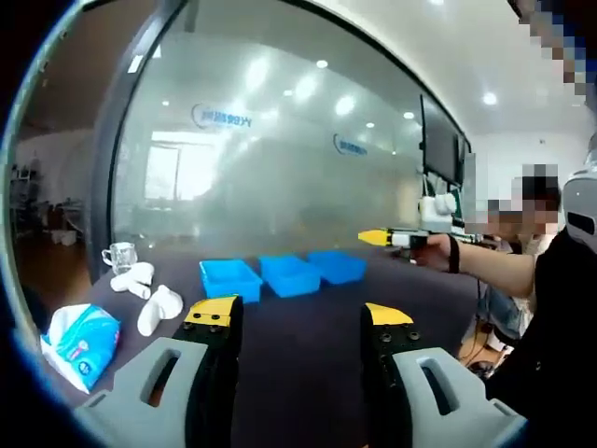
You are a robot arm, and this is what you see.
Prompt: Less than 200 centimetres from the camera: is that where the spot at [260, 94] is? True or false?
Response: true

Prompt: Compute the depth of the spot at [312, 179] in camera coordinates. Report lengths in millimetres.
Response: 857 millimetres

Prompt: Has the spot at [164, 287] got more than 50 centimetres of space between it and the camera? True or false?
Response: false

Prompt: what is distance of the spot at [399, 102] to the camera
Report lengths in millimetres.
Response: 1186 millimetres

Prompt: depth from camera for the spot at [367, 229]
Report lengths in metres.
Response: 1.084 metres

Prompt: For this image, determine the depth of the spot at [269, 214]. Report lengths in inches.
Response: 30.4 inches

